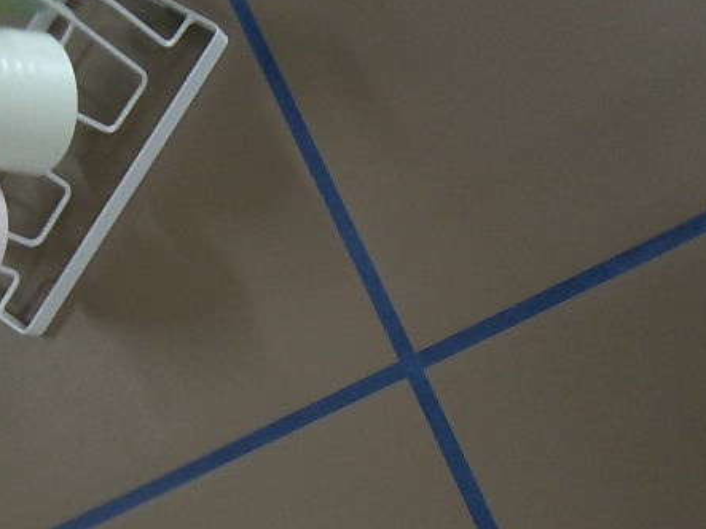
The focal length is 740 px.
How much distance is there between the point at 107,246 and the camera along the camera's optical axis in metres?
0.47

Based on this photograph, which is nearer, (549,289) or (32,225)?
(549,289)

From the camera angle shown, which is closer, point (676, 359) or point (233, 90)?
point (676, 359)

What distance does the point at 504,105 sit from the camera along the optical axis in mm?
421

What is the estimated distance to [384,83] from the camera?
1.465 feet

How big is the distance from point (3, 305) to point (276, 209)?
0.631 ft

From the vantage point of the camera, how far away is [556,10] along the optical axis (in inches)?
16.75

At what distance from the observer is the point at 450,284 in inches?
16.03

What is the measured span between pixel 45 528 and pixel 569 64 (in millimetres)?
410

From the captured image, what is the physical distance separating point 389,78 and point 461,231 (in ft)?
0.35

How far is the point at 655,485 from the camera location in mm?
355

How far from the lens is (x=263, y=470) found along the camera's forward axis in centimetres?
41.4

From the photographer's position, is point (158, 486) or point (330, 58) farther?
point (330, 58)

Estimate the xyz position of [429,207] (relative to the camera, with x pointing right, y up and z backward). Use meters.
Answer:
(0.043, 0.032, -0.421)

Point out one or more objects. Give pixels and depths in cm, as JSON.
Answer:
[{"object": "cup rack", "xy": [128, 190], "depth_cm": 47.5}]

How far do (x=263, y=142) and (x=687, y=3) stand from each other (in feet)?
0.83

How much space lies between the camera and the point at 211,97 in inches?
18.86

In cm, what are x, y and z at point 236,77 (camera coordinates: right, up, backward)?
(-7.4, 11.9, -47.7)
